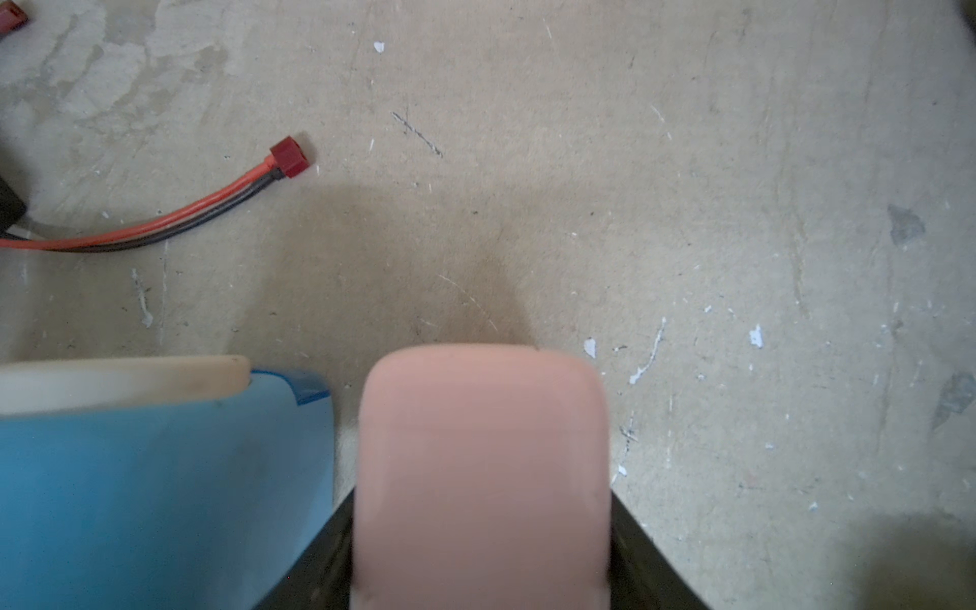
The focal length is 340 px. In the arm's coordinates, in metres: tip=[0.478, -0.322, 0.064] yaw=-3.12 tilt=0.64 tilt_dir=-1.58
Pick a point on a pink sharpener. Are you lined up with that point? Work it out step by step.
Pink sharpener: at (483, 449)
Going straight down, the gripper lands at: (484, 492)
Offset right in the picture: about -0.002 m
Offset up in the picture: about 0.018 m
Picture right, in the arm's axes = (cos(yaw), sin(yaw)) = (cos(-3.12), sin(-3.12)) = (-1.000, -0.022)
Picture up, in the arm's axes = (-sin(yaw), cos(yaw)) = (0.022, -1.000)
Move = offset right * picture right + offset up * picture up = -0.002 * (-1.000, -0.022) + 0.018 * (0.022, -1.000) = (0.002, -0.018) m
Target = tip + move = (0.478, -0.322) + (0.002, -0.018) = (0.480, -0.340) m
Distance to move = sqrt(0.002^2 + (-0.018)^2) = 0.018 m
Lined up (within 0.02 m)? 0.018 < 0.02, so yes
